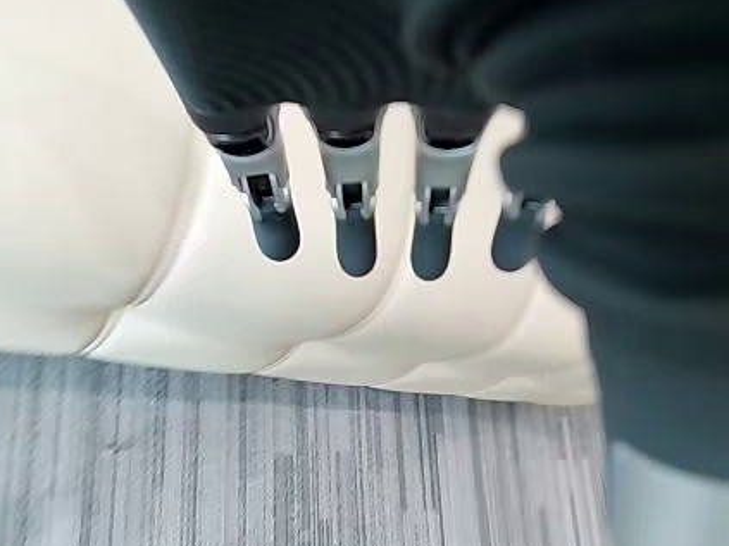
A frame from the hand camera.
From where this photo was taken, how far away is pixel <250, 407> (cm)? 73.3
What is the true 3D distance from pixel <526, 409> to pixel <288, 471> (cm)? 54.1
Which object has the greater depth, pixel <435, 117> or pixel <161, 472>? pixel <161, 472>
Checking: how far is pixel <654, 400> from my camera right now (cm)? 5.9
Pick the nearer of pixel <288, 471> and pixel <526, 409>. pixel <288, 471>
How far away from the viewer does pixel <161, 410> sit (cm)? 66.9
